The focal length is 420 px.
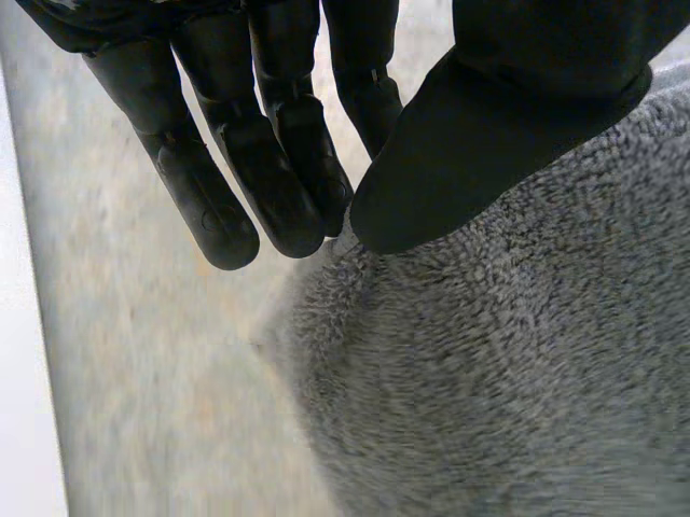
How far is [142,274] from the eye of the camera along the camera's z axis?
0.552 metres

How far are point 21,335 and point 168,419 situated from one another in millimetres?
205

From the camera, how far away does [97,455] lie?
0.494 m

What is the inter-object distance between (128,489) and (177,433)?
0.260 ft

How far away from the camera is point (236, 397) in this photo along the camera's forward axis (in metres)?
0.508

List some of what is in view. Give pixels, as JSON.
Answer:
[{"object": "towel", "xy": [518, 377]}]

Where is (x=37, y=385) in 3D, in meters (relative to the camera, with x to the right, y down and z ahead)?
(-0.365, 0.146, 0.495)

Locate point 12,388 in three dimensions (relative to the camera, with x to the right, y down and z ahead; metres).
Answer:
(-0.375, 0.142, 0.472)

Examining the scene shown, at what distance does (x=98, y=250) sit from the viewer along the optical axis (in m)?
0.562

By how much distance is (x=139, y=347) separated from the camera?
1.729 feet

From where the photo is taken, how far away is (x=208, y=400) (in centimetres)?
50.8

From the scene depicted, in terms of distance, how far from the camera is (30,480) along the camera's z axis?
446 millimetres

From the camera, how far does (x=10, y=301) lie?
51.2 cm

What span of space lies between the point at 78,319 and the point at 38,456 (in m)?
0.160

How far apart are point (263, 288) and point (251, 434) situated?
0.580 ft
